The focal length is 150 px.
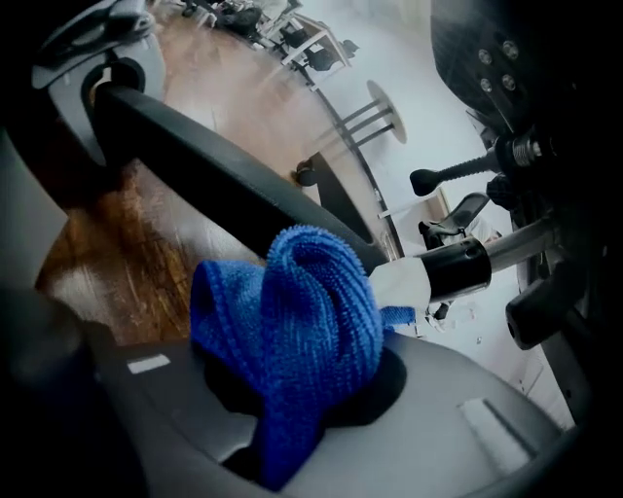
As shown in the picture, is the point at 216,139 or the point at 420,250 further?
the point at 420,250

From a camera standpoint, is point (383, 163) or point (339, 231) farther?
point (383, 163)

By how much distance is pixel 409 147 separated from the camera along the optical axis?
5.712ft

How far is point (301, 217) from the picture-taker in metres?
0.086

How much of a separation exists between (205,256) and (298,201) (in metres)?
0.150

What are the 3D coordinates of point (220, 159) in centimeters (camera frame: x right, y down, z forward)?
(-4.7, -4.6, 6.5)

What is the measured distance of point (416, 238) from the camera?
82.25 inches

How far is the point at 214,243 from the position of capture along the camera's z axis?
0.178m

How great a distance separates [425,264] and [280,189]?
0.488 feet

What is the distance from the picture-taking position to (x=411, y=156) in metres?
1.778

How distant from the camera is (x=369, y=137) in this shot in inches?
74.77

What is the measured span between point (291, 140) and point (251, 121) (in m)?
0.179

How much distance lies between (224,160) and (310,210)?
0.190 feet

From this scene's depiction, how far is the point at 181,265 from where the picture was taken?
0.138 meters

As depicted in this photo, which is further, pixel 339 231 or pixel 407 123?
pixel 407 123

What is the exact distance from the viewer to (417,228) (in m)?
2.029

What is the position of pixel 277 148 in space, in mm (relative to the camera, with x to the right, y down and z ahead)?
(-87, -281, 375)

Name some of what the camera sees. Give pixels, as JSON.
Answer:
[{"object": "blue cloth", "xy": [293, 322]}]
